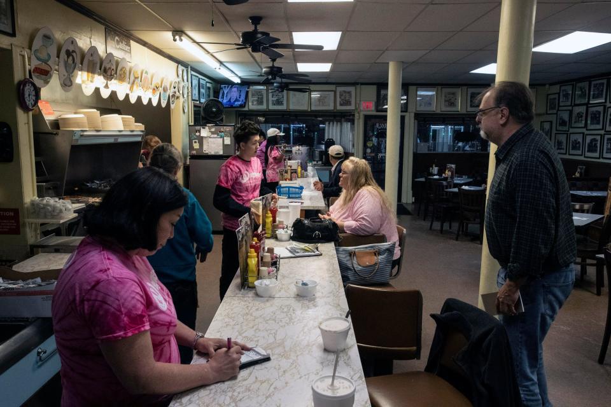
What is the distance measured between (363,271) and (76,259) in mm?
2108

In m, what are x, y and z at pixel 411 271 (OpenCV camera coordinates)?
(1.40, 0.89, 5.80)

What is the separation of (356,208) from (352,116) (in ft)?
26.2

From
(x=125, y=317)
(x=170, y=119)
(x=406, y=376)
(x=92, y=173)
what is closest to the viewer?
(x=125, y=317)

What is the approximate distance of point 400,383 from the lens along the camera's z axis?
6.81 feet

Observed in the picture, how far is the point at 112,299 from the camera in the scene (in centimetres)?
118

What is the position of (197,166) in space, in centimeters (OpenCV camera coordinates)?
(-190, -65, 773)

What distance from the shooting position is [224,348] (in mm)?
1598

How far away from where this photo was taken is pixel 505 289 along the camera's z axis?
7.08 feet

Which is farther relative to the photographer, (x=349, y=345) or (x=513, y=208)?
(x=513, y=208)

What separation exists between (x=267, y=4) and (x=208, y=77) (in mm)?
6252

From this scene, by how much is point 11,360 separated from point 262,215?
6.01 ft

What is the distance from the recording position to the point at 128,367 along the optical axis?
1.22 meters

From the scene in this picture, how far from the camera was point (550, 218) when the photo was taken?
2055 mm

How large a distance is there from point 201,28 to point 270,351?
501 cm

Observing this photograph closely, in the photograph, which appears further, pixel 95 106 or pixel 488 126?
pixel 95 106

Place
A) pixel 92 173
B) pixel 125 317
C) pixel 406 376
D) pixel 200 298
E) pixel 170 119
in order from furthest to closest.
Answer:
pixel 170 119, pixel 92 173, pixel 200 298, pixel 406 376, pixel 125 317

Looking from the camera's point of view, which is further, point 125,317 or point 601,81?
point 601,81

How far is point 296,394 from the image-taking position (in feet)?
4.74

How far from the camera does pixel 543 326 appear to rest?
7.24 feet

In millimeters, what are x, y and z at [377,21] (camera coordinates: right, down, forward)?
(846, -2156, 5199)

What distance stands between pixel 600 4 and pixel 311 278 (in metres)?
4.35

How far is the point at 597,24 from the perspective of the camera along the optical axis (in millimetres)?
5273
